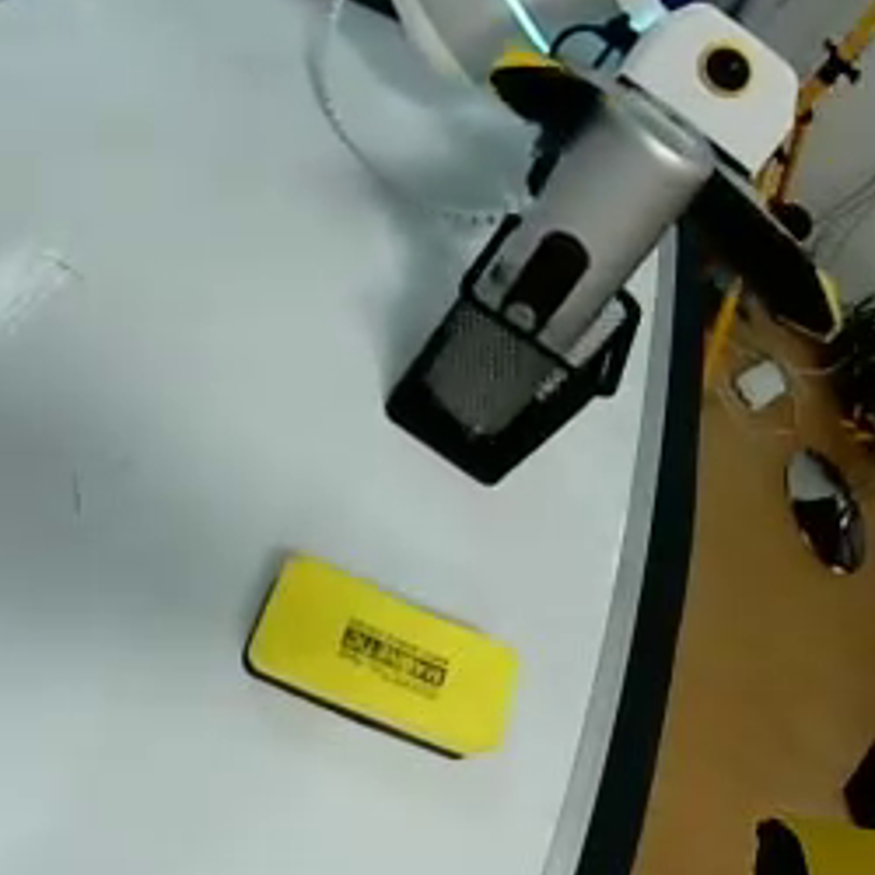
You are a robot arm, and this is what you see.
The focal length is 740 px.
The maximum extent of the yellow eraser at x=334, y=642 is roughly 0.108m.
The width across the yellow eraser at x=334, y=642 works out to 0.050m.
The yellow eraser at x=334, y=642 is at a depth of 0.289m.
